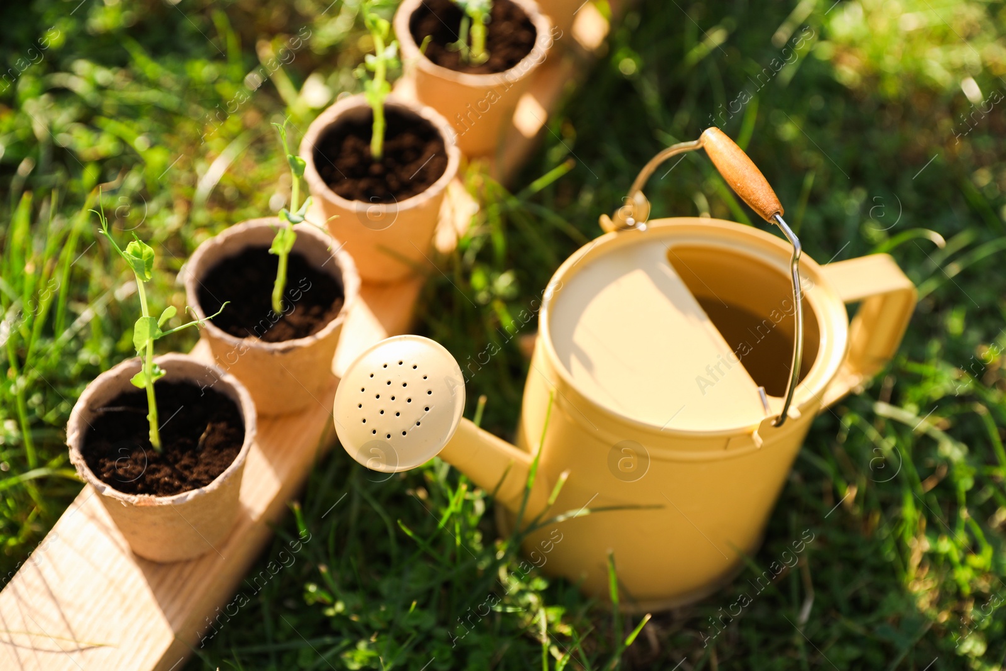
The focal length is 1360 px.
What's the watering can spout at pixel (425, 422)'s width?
Roughly 5 centimeters.

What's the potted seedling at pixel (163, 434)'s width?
Roughly 8 centimeters.

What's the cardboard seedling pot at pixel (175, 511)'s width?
Roughly 7 centimeters.

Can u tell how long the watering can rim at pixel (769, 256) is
Roughly 14 centimeters.

